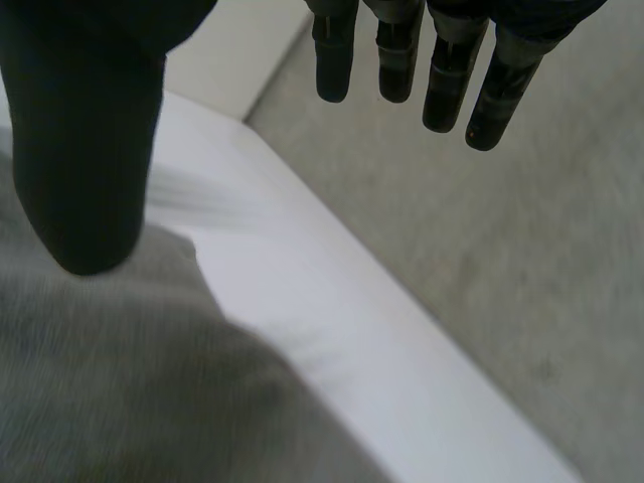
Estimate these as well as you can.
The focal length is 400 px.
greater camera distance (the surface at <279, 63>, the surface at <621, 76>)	The surface at <279, 63>.
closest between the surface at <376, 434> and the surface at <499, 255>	The surface at <376, 434>.
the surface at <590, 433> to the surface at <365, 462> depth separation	8.6 in.
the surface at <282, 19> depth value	31.2 in.
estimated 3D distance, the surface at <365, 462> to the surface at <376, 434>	1.6 in.
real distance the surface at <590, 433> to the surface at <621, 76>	19.4 in.
